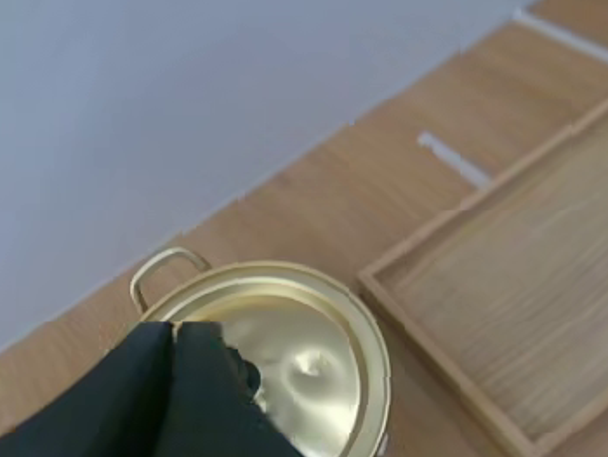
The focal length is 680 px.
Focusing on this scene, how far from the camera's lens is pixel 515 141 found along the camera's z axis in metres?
0.539

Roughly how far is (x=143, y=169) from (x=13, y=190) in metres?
0.096

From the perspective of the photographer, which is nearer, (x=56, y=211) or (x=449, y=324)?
(x=449, y=324)

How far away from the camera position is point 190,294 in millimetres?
427

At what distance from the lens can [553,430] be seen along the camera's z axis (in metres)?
0.392

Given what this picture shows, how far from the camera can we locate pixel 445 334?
1.450 feet

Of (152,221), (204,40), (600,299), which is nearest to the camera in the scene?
(600,299)

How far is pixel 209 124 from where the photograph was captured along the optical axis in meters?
0.511

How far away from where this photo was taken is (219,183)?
1.819 feet

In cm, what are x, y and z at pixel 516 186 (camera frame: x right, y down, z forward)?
(15.1, -3.1, 49.6)

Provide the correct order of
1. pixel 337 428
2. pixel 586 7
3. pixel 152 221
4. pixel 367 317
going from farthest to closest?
1. pixel 586 7
2. pixel 152 221
3. pixel 367 317
4. pixel 337 428

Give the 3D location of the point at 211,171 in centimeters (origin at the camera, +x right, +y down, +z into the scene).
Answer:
(-7.6, -4.7, 54.1)

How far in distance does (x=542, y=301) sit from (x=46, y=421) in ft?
1.319

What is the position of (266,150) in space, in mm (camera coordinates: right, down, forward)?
(-32, -66, 561)

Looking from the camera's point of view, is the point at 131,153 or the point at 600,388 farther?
the point at 131,153

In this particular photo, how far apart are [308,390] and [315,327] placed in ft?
0.130

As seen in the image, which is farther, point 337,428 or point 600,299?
point 600,299

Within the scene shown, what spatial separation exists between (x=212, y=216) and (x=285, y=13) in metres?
0.179

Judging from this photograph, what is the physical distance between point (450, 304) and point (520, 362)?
57 mm

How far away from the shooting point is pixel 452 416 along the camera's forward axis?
41.8 centimetres

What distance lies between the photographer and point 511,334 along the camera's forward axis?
432 mm

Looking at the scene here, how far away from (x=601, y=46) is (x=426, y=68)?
145mm

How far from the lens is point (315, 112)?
566mm
